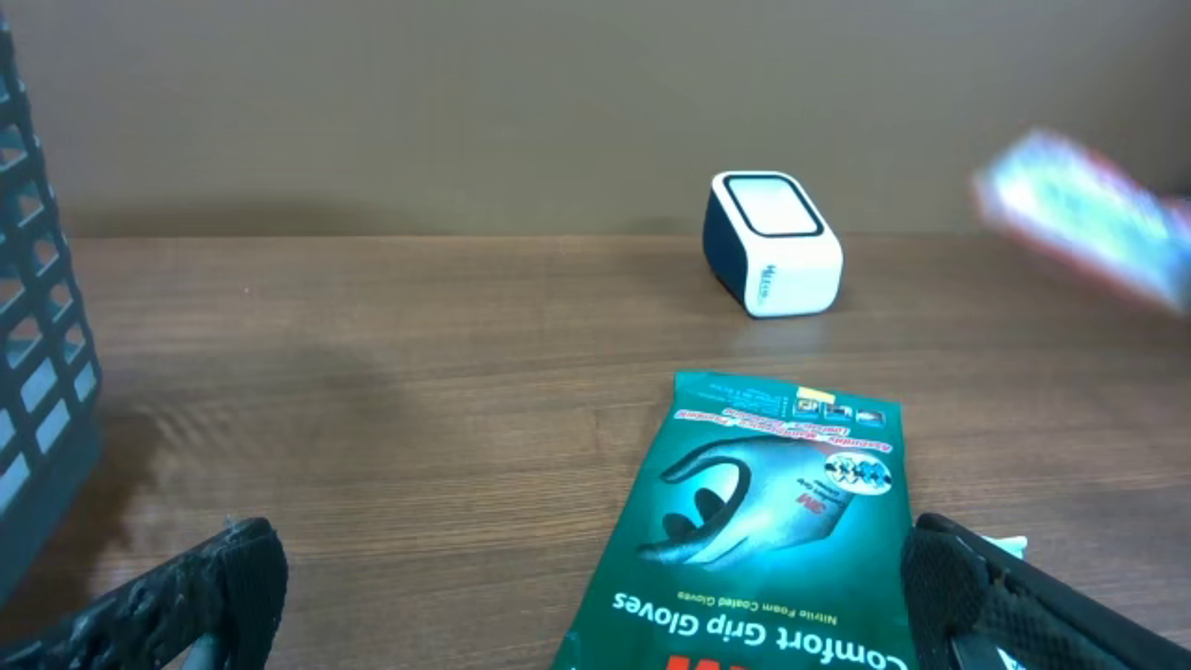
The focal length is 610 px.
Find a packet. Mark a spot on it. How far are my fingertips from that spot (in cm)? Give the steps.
Where the fingertips would meet: pixel (592, 550), depth ≈ 9.5 cm
Packet: pixel (747, 579), depth ≈ 25.8 cm
Ahead = object depth - fingertip depth = 25.8 - 9.5 = 16.3 cm
Right of the fingertips ≈ 6.4 cm
Down from the fingertips ≈ 7.0 cm
Straight-line distance = √(ahead² + right² + down²) = √(16.3² + 6.4² + 7.0²) = 18.9 cm
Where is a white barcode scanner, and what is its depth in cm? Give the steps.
Position in the image: (771, 244)
Opposite edges: (704, 244), (840, 244)
Apparent size = 840 - 704 = 136 px
Actual size ≈ 11.4 cm
Distance = focal length × actual size / apparent size = 610 × 11.4 / 136 = 51.1 cm
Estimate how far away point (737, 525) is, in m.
0.28
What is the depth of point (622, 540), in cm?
28.1
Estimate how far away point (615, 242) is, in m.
0.61
